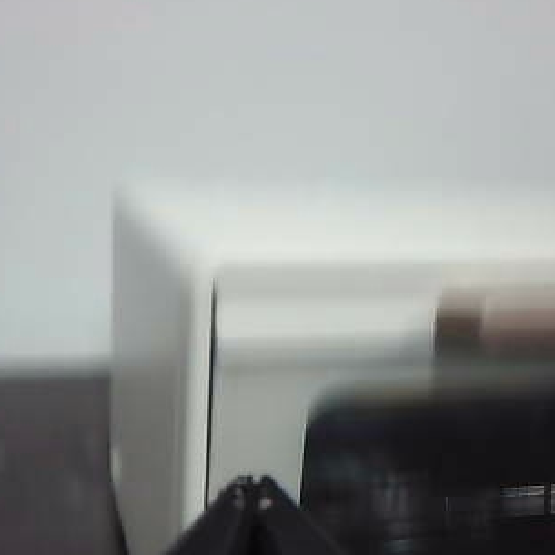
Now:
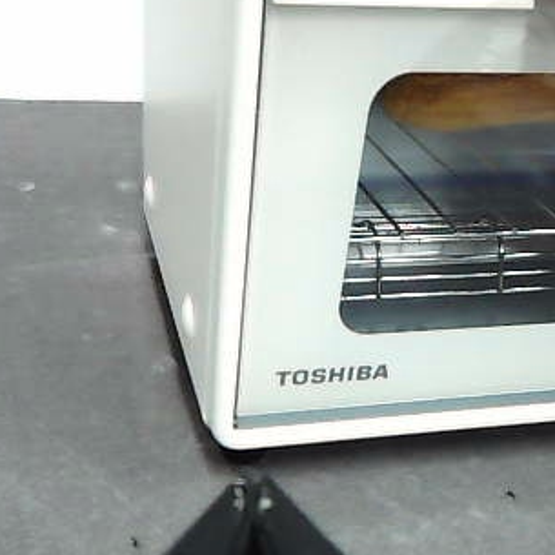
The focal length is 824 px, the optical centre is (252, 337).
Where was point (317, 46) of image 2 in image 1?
[258, 378]
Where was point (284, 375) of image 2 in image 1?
out of view
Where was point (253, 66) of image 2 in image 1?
[205, 395]
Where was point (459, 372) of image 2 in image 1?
out of view
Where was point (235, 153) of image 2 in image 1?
[191, 464]
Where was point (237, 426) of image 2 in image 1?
out of view
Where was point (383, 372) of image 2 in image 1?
out of view
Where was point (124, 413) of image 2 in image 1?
out of view
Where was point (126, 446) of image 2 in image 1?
out of view
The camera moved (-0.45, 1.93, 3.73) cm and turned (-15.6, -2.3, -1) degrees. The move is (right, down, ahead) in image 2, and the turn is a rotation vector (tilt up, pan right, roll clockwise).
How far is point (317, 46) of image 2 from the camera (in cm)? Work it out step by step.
Match in image 1: (258, 378)
Lens distortion: small
With the camera's turn undone = (258, 378) rotated by (15.6, 2.3, 1) degrees = (293, 151)
Disparity in y = 151 - 46 = 105 px
Pixels from centre = 151 - 337 = -186 px
Depth = (focal length * move down - pixels from centre * move ahead) / disparity = (824 * 1.93 - (-186) * 3.73) / 105 = (1590.32 - (-693.78)) / 105 = 2284.1 / 105 = 21.8 cm
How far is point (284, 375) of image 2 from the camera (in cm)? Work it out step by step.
Match in image 1: out of view, so can't triangulate
Estimated depth ≈ 28.2 cm
